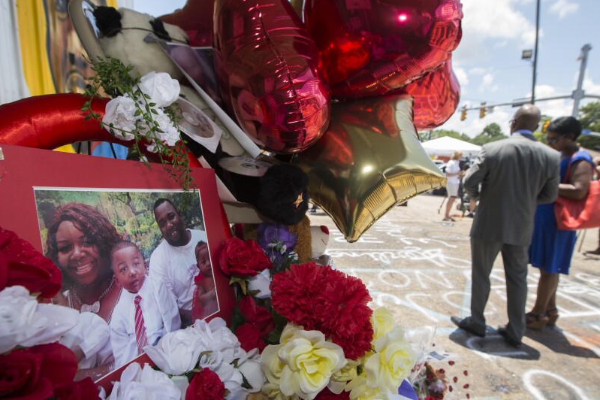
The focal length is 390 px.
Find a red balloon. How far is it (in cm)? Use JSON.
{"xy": [434, 97], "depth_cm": 99.4}
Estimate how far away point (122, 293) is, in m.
0.542
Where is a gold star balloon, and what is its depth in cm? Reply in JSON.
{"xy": [367, 162], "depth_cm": 75.9}
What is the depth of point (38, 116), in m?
0.568
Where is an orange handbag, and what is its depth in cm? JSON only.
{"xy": [587, 207], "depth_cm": 204.5}
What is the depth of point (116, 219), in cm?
55.8
